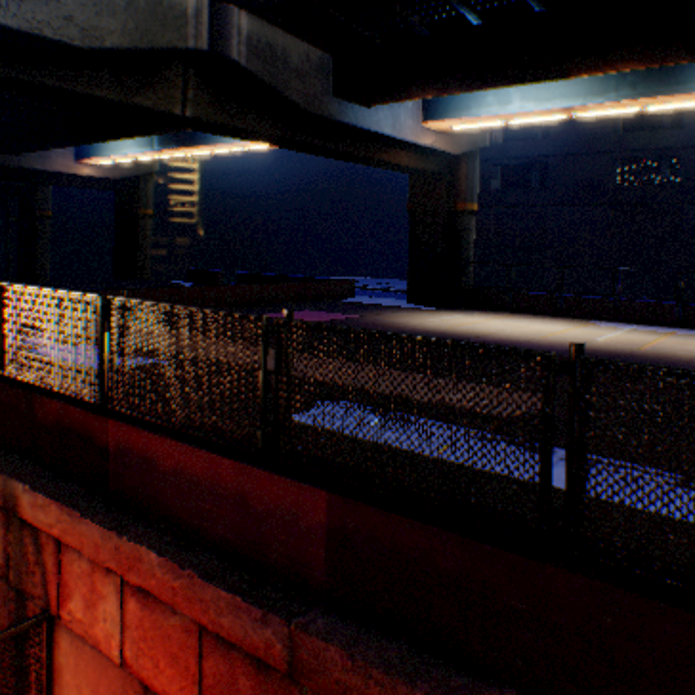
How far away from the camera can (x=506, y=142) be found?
36.9 meters

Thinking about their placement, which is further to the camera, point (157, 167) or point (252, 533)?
point (157, 167)

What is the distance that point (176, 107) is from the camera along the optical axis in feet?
53.2

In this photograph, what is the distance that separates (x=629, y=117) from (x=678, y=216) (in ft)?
21.3

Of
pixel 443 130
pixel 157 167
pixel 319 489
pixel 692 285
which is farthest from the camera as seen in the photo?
pixel 157 167

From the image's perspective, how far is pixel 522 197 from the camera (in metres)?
36.6

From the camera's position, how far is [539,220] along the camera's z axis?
36.4m

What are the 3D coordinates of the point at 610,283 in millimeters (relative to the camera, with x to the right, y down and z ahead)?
(15168, -3834, 34080)

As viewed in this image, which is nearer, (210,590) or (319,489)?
(319,489)

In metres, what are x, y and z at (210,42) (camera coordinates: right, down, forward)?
(-3.60, -8.12, 15.47)

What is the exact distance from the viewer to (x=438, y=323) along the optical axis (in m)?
22.4

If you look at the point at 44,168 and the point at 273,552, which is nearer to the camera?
the point at 273,552

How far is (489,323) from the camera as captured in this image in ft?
74.6

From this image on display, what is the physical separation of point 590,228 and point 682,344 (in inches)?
694

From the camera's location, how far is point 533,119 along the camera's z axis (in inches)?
832

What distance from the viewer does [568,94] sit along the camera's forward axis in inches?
757

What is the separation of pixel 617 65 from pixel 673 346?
8.54m

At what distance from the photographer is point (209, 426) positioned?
5.89 m

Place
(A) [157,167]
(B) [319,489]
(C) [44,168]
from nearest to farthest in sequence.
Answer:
(B) [319,489] < (C) [44,168] < (A) [157,167]

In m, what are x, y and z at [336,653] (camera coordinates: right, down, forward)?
(-0.05, 2.05, 4.53)

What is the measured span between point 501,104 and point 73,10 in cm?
1418

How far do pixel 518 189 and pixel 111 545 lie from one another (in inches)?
1384

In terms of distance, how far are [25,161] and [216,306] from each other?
20.0 meters
